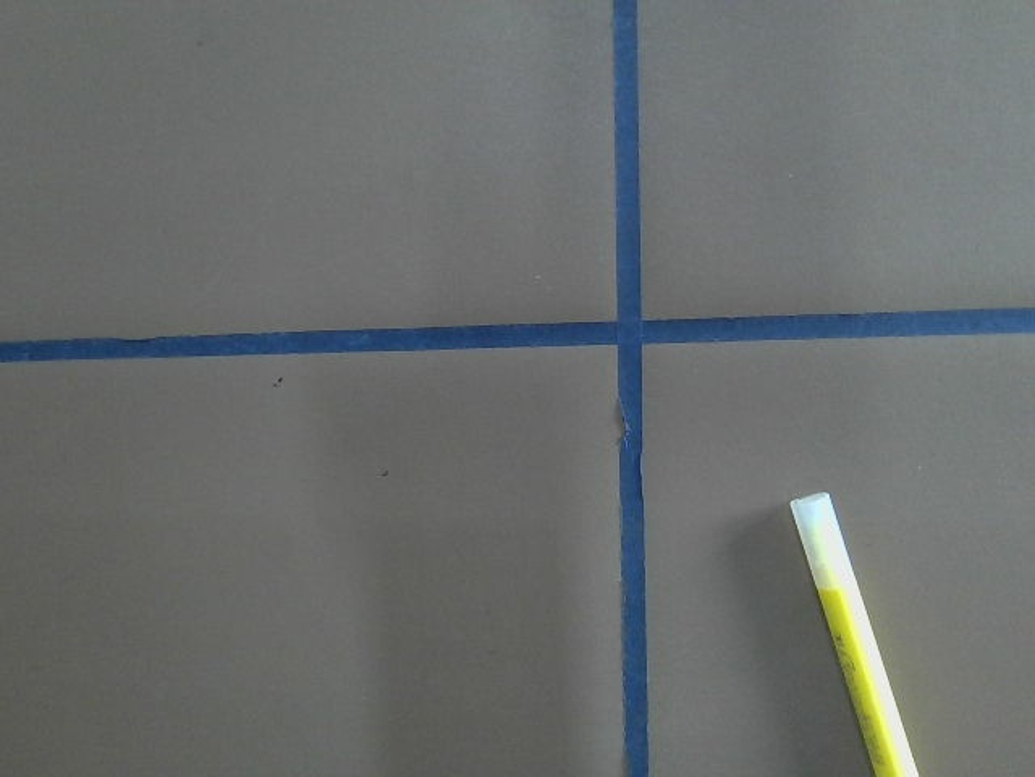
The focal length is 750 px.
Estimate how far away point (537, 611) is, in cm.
32.7
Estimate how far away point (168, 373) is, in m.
0.350
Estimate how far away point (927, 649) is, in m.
0.305
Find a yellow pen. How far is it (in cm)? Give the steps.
Position in the image: (875, 704)
Edge pixels: (835, 644), (872, 632)
Apparent span = √((872 - 835)² + (644 - 632)²) = 39 px
Physical span ≈ 1.5 cm
Distance = focal length × physical span / apparent span = 750 × 1.5 / 39 = 28.8 cm
